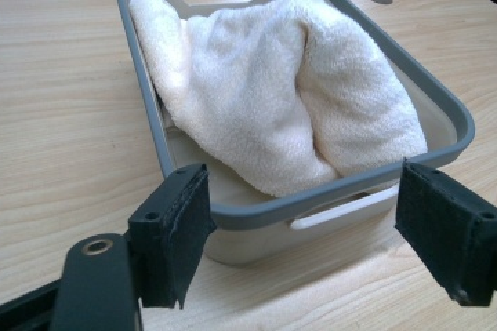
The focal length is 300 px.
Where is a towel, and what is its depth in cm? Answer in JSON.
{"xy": [285, 97], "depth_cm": 16.2}
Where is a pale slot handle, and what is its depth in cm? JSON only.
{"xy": [340, 208], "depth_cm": 17.9}
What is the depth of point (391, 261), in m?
0.218
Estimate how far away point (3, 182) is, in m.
0.213
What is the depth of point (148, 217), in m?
0.069
